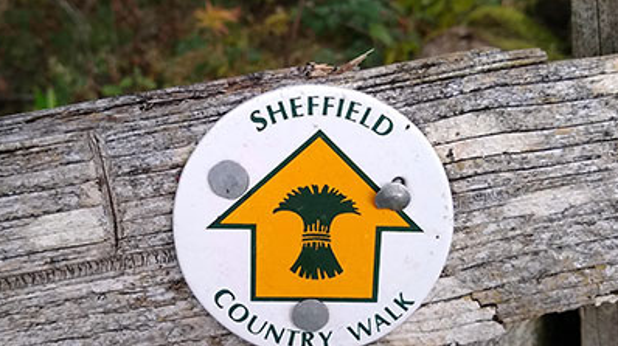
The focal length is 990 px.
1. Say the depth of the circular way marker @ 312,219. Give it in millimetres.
The circular way marker @ 312,219 sits about 268 millimetres away.
